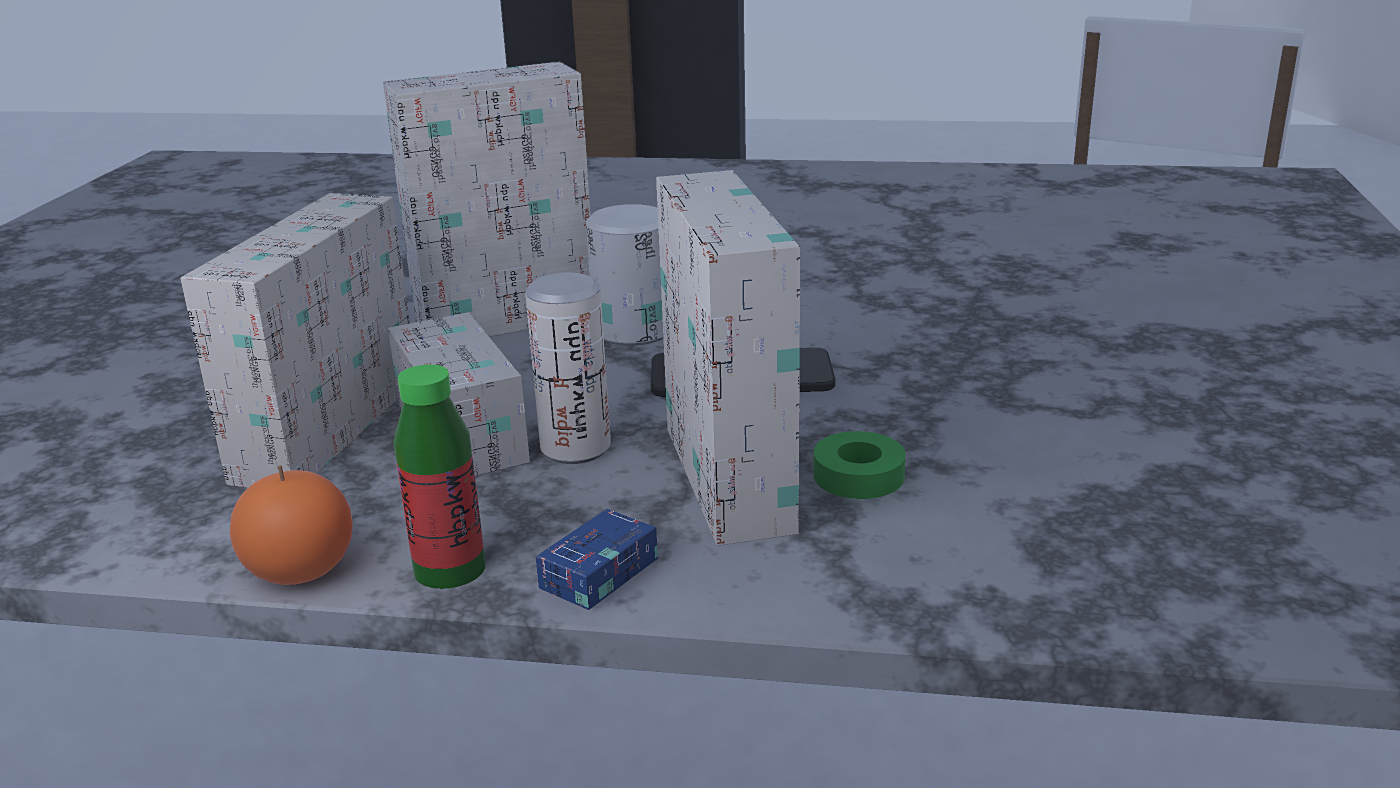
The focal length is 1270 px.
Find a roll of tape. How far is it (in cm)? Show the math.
Location: (859, 464)
Endpoints: (813, 465), (904, 465)
Size in the image = 904 - 813 = 91 px
True size: about 6.3 cm
Depth = focal length * true size / size in the image = 1270 * 6.3 / 91 = 87.9 cm
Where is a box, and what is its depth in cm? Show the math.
Location: (597, 558)
Endpoints: (548, 592), (648, 525)
Size in the image = sqrt((648 - 548)^2 + (592 - 525)^2) = 120 px
True size: about 7.6 cm
Depth = focal length * true size / size in the image = 1270 * 7.6 / 120 = 80.4 cm
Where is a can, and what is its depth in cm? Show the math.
Location: (569, 367)
Endpoints: (561, 273), (574, 463)
Size in the image = sqrt((574 - 561)^2 + (463 - 273)^2) = 190 px
True size: about 14.0 cm
Depth = focal length * true size / size in the image = 1270 * 14.0 / 190 = 93.6 cm
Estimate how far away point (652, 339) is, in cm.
113.0
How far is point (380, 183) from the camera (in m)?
1.616
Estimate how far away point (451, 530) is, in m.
0.783
